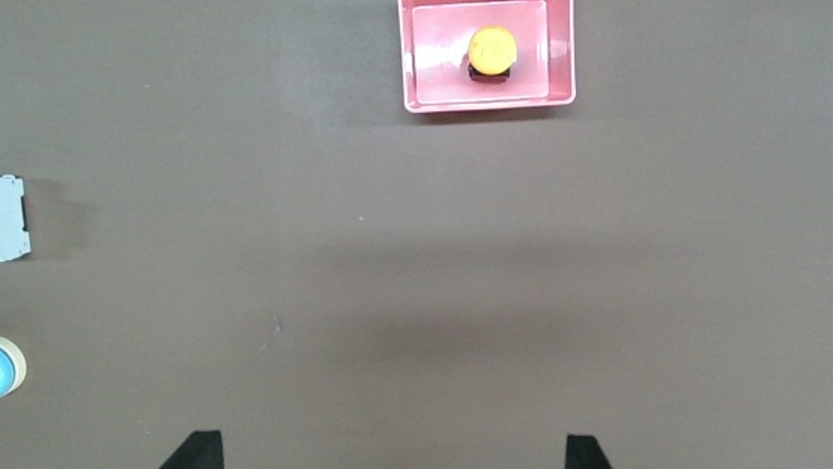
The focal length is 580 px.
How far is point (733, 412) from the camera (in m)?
0.61
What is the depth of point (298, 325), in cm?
59.0
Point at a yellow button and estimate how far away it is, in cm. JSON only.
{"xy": [492, 48], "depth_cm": 46.7}
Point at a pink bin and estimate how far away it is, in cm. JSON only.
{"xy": [442, 9], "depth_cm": 53.8}
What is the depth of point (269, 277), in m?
0.58
